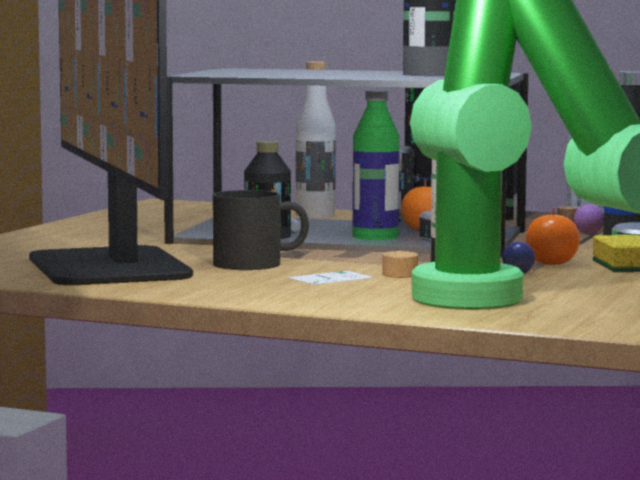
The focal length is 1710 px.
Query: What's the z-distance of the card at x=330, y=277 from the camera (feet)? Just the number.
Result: 6.7
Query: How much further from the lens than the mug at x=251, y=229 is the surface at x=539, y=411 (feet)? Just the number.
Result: 9.4
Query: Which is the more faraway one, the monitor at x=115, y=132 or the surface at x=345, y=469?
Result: surface at x=345, y=469
